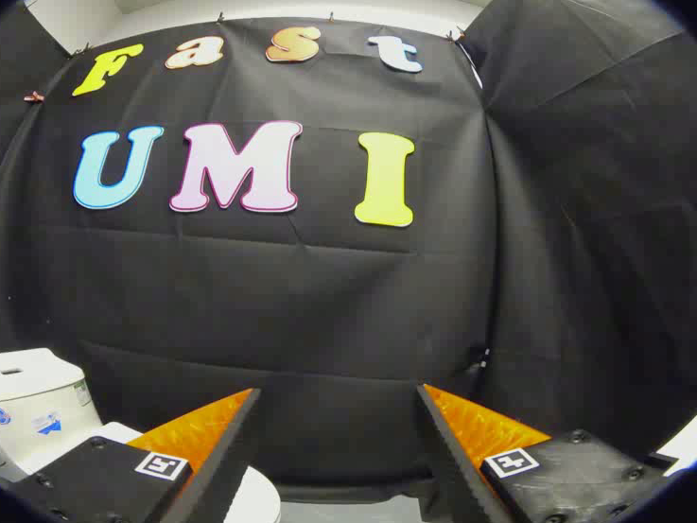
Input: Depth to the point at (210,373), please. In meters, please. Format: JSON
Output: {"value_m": 0.73}
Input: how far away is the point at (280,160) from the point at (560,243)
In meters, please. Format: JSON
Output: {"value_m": 0.80}
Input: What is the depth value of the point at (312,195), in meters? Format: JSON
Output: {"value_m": 0.82}
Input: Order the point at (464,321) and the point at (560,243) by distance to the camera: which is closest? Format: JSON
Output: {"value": "point at (560,243)"}
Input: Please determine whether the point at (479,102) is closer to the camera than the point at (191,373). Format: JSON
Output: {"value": false}
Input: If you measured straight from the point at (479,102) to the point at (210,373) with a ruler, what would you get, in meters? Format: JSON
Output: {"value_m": 1.35}
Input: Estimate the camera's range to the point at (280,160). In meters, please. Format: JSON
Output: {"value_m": 0.82}
